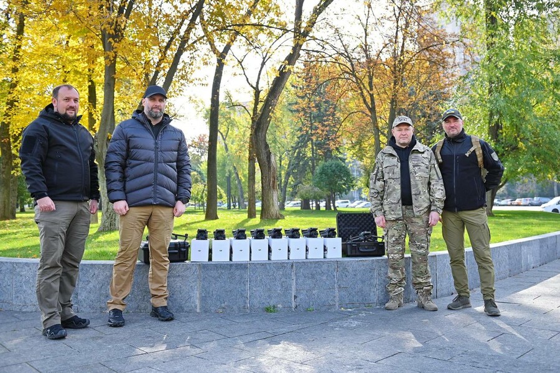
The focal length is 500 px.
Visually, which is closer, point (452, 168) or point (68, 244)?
point (68, 244)

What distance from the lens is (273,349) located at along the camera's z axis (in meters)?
4.36

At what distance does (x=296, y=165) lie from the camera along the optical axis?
1802 inches

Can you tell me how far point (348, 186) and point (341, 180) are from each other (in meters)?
0.87

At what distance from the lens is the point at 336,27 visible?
19.6 meters

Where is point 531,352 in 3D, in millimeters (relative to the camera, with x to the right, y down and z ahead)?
(2129, 1408, 4207)

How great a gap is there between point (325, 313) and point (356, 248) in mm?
981

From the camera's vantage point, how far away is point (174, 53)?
12797mm

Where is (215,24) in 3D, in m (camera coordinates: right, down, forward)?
(-1.53, -3.84, 11.80)

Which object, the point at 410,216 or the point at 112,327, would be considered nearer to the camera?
the point at 112,327

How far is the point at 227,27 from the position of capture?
1205 cm

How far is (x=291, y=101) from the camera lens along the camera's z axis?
4666 cm

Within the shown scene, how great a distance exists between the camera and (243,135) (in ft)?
146

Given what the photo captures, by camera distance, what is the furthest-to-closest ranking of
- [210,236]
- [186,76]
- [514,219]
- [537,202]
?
[537,202], [514,219], [186,76], [210,236]

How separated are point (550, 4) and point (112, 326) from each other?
828 inches

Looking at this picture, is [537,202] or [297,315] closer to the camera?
[297,315]

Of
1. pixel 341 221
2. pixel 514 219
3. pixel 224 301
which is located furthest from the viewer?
pixel 514 219

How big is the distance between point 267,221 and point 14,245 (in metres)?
8.77

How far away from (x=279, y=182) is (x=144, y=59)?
3971 centimetres

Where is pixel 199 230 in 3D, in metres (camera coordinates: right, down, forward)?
(-1.00, 0.55, 6.18)

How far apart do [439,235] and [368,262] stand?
5.89 m

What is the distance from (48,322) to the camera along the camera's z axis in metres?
4.72

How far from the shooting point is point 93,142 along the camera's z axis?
5328 mm
